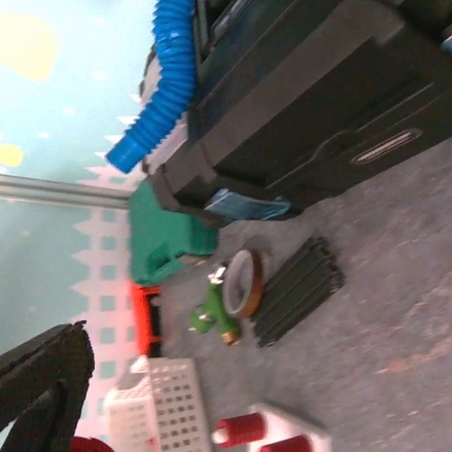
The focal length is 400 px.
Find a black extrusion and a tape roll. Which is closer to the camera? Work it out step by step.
Black extrusion: at (310, 276), depth ≈ 42.9 cm
Tape roll: at (250, 284), depth ≈ 48.4 cm
Depths: 42.9 < 48.4
Closer: black extrusion
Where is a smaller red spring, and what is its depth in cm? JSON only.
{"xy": [245, 428], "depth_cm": 44.9}
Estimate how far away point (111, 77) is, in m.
0.520
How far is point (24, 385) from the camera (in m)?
0.073
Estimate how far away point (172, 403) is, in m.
0.584
